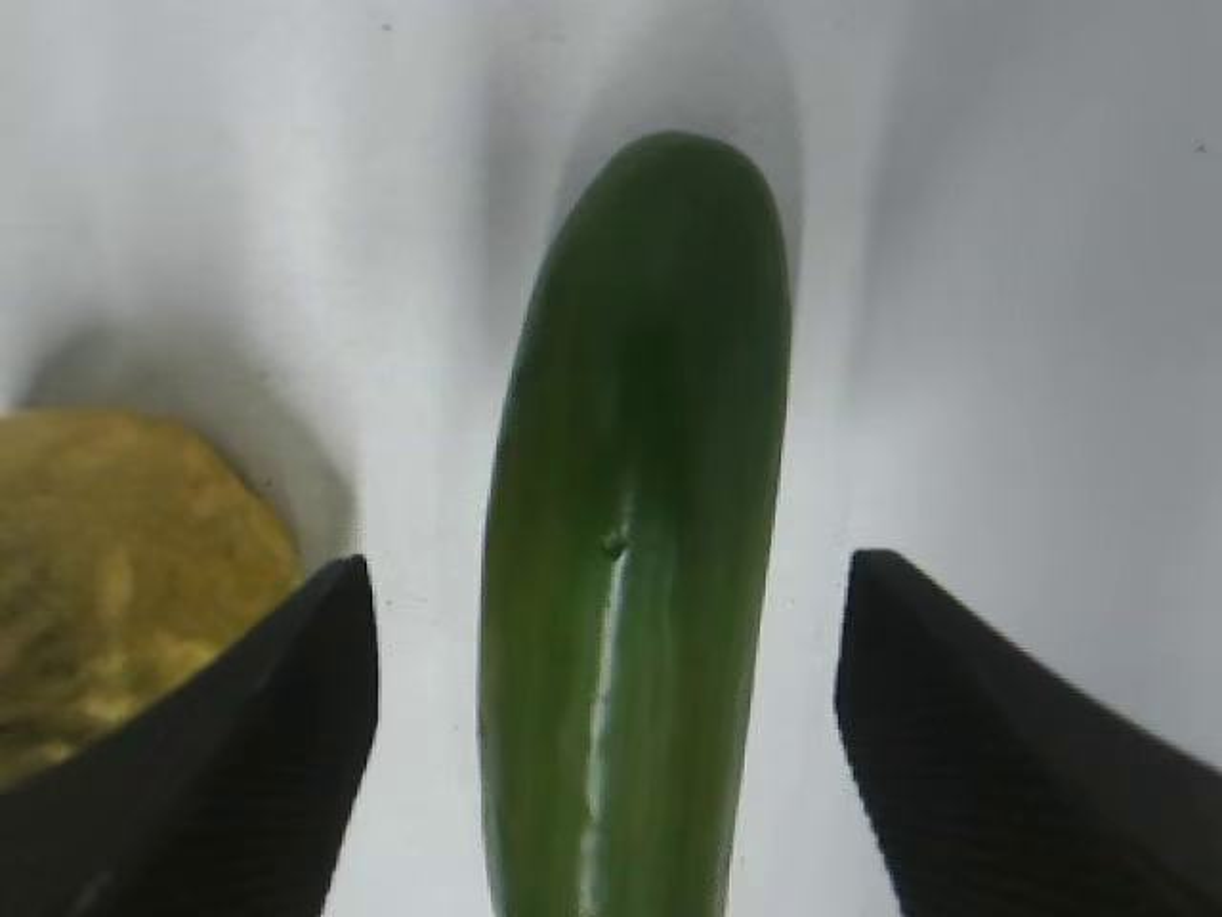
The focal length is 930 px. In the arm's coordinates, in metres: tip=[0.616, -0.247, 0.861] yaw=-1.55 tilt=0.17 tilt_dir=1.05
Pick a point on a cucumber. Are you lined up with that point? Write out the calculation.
Cucumber: pixel (642, 497)
Spot straight below the gripper: (619, 566)
Error right in the picture ≈ 0.003 m
Error up in the picture ≈ 0.010 m
Picture right, in the arm's axes = (cos(yaw), sin(yaw)) = (cos(-1.55), sin(-1.55)) = (0.021, -1.000)
Picture up, in the arm's axes = (-sin(yaw), cos(yaw)) = (1.000, 0.021)
Move = error right · picture right + error up · picture up = 0.003 · (0.021, -1.000) + 0.010 · (1.000, 0.021) = (0.010, -0.003) m
Target = tip + move = (0.616, -0.247) + (0.010, -0.003) = (0.626, -0.250) m
Length of the move = √(0.010² + (-0.003)²) = 0.010 m
Lined up (within 0.02 m)? 0.010 < 0.02, so yes
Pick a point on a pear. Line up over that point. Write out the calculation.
Pear: pixel (115, 556)
Spot straight below the gripper: (619, 566)
Error right in the picture ≈ -0.075 m
Error up in the picture ≈ -0.001 m
Picture right, in the arm's axes = (cos(yaw), sin(yaw)) = (cos(-1.55), sin(-1.55)) = (0.021, -1.000)
Picture up, in the arm's axes = (-sin(yaw), cos(yaw)) = (1.000, 0.021)
Move = error right · picture right + error up · picture up = -0.075 · (0.021, -1.000) + (-0.001) · (1.000, 0.021) = (-0.003, 0.075) m
Target = tip + move = (0.616, -0.247) + (-0.003, 0.075) = (0.613, -0.172) m
Length of the move = √((-0.003)² + 0.075²) = 0.075 m
Lined up before moving (within 0.02 m)? 0.075 ≥ 0.02, so no
